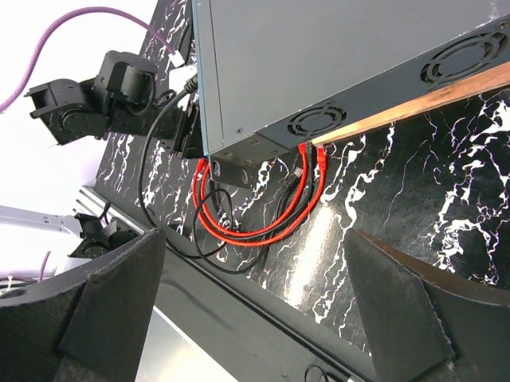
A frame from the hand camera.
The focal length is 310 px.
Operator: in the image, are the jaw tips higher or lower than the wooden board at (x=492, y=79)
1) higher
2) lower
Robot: 2) lower
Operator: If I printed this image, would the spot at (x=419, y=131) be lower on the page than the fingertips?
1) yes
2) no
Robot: 2) no
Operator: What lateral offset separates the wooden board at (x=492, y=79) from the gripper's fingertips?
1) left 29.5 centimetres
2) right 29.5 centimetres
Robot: 2) right 29.5 centimetres
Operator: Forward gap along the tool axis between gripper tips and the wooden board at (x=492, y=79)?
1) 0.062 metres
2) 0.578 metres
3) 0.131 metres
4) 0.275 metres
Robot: 4) 0.275 metres
